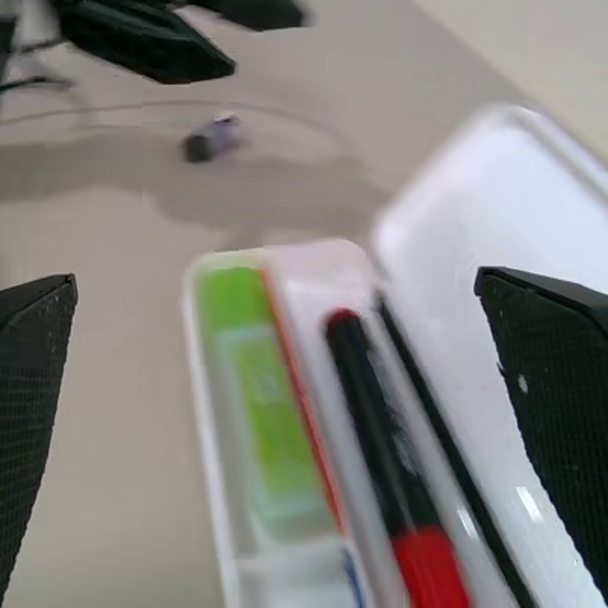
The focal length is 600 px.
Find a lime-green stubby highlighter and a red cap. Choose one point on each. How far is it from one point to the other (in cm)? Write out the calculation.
Lime-green stubby highlighter: at (233, 309), depth ~ 25.6 cm
Red cap: at (425, 554), depth ~ 18.1 cm
Gap across the image ~ 8.9 cm
Depth gap = 25.6 - 18.1 = 7.5 cm
Total distance = sqrt(gap across the image**2 + depth gap**2) = sqrt(8.9**2 + 7.5**2) = 11.6 cm
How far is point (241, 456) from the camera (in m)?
0.213
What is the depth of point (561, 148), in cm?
20.3
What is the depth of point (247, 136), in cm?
38.2
